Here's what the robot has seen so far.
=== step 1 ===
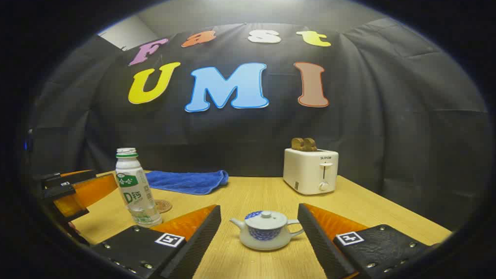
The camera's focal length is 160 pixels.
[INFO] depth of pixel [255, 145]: 0.637 m
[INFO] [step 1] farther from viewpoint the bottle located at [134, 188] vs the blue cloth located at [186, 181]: the blue cloth
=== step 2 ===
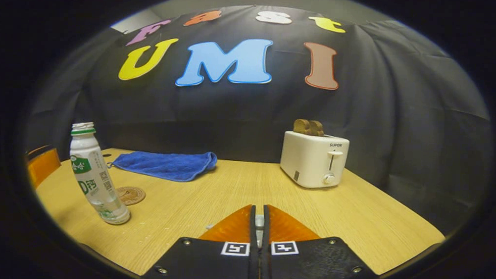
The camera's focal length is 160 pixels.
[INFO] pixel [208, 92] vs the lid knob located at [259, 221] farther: pixel [208, 92]
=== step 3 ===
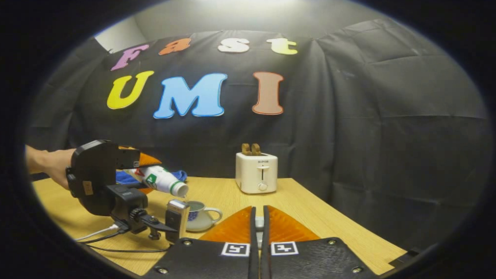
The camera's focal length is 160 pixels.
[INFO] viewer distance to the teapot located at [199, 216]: 0.246 m
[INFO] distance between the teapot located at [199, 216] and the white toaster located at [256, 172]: 0.266 m
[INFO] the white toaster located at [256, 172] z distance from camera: 0.479 m
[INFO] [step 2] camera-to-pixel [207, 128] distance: 0.559 m
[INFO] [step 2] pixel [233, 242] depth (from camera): 0.066 m
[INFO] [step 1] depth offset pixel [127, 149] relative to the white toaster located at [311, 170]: -0.195 m
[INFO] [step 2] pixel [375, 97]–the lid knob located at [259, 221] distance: 0.663 m
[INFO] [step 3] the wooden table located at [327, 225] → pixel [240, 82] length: 0.744 m
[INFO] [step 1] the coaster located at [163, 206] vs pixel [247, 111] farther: pixel [247, 111]
